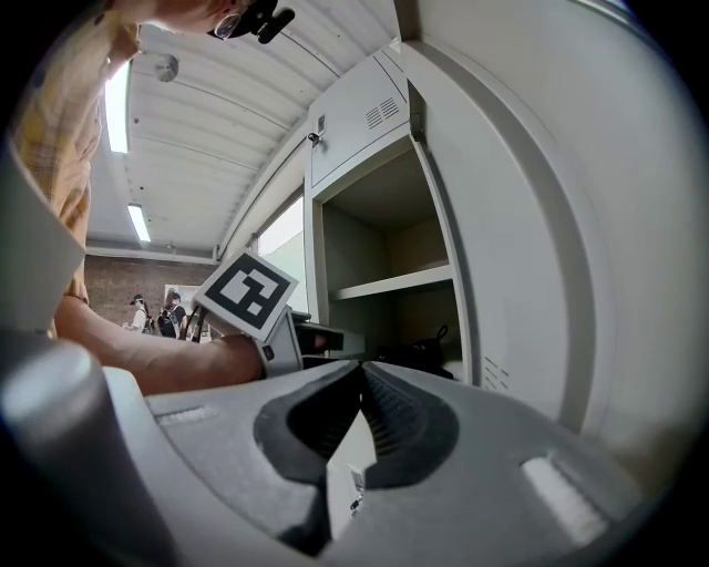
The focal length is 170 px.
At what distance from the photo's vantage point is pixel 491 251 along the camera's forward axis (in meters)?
0.111

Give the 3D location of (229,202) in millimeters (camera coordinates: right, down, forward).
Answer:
(-2036, -1264, 2164)

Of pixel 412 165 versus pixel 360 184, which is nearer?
pixel 412 165

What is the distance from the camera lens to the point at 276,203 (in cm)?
205.9

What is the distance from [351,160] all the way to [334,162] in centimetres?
5.6

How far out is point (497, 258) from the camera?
0.335 feet

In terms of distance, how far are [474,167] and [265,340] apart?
0.205 m

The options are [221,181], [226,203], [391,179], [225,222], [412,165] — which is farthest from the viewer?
[225,222]

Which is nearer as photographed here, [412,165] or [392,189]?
[412,165]

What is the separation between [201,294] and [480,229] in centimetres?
22.6

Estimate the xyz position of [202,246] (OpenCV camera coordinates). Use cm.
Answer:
(-378.6, -84.3, 319.9)

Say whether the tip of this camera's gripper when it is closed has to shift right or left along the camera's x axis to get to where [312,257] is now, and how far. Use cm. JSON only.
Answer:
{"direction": "left", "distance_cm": 8.3}

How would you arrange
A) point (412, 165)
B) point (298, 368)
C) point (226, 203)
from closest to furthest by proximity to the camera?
1. point (298, 368)
2. point (412, 165)
3. point (226, 203)

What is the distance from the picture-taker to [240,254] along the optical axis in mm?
125

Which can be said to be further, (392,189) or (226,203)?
(226,203)

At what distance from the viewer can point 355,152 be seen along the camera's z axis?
0.915 ft

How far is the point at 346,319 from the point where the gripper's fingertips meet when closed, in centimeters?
27.6

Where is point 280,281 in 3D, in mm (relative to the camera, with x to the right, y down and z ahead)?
(-65, 1, 136)

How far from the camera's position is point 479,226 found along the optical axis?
0.123 m

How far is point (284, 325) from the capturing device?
0.125 metres

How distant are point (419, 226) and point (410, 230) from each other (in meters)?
0.039

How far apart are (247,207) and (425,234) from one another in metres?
2.610

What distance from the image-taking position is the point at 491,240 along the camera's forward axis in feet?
0.351

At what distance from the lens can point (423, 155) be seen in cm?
19.2

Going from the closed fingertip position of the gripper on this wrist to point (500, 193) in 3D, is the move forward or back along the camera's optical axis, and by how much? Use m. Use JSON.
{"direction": "back", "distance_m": 0.026}

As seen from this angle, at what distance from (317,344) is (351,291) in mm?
193

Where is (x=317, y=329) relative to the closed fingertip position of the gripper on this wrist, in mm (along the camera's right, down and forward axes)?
(-30, -7, 44)
